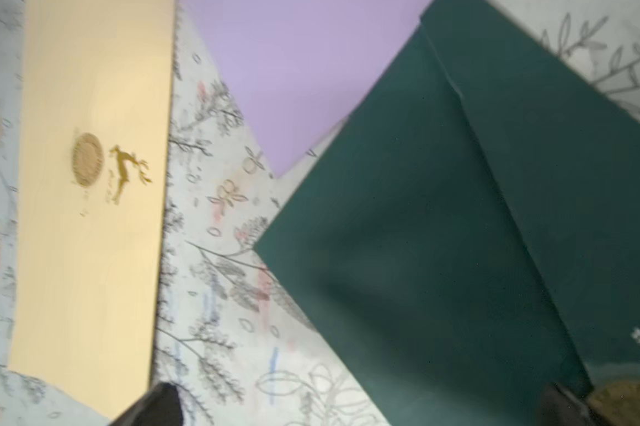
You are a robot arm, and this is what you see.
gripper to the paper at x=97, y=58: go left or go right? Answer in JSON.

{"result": "left"}

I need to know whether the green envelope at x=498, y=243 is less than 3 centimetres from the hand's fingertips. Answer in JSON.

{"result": false}

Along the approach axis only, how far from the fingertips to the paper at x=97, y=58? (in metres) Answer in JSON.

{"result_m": 0.122}

